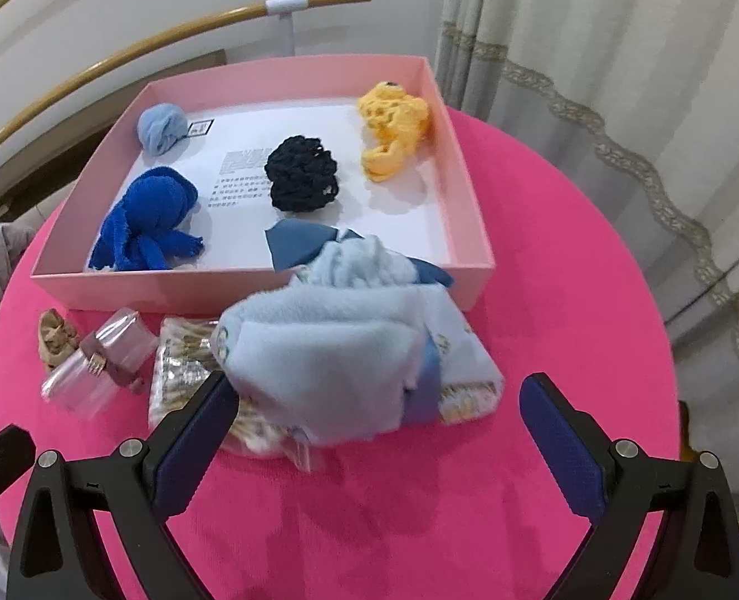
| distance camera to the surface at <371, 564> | 5 in |
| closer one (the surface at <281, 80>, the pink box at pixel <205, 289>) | the pink box at pixel <205, 289> |
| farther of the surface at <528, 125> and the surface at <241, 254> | the surface at <528, 125> |
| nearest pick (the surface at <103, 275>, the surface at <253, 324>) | the surface at <253, 324> |
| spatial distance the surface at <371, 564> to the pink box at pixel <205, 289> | 6 in |
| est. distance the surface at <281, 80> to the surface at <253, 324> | 11 in |
